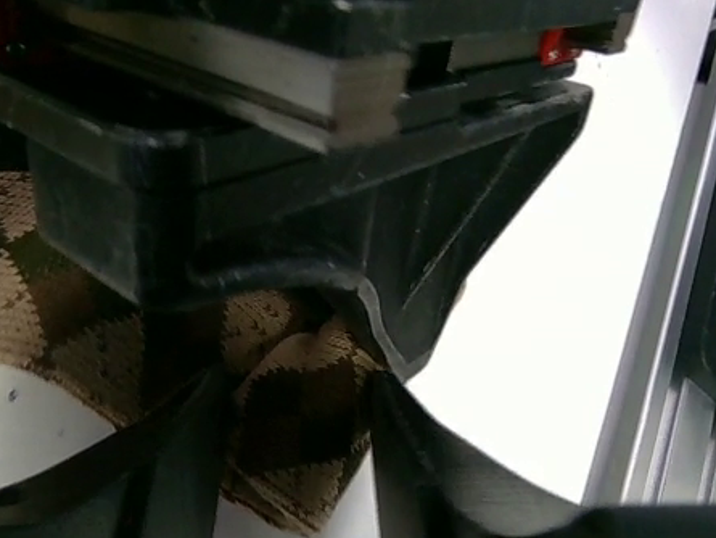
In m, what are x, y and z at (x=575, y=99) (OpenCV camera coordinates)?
(0.038, -0.030, 0.115)

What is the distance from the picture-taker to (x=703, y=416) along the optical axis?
0.260 m

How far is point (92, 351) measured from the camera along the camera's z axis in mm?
129

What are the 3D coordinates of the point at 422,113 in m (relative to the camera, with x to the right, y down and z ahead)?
(0.007, -0.018, 0.075)

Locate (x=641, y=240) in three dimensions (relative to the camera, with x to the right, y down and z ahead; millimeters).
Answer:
(118, -11, 270)

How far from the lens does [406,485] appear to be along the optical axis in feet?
0.263

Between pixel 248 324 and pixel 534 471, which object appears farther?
pixel 534 471

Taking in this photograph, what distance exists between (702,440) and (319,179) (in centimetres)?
25.2

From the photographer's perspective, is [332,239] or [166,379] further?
[166,379]

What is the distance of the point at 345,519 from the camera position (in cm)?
16.8

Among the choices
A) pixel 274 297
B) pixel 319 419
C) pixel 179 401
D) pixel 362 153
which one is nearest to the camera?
pixel 362 153

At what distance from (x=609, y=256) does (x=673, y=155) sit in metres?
0.078

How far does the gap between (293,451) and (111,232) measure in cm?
9.7

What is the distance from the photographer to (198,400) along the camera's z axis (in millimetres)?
116

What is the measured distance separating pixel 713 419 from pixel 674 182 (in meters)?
0.105

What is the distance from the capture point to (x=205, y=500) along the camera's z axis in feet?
0.348

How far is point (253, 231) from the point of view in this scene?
0.066 m

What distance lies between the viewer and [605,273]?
25.3 cm

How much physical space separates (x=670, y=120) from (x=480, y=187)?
22.6 centimetres

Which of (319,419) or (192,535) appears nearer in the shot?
(192,535)

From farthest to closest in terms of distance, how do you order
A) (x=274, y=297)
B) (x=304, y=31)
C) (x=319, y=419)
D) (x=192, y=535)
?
(x=274, y=297) → (x=319, y=419) → (x=192, y=535) → (x=304, y=31)

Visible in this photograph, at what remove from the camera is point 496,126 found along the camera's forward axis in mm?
92
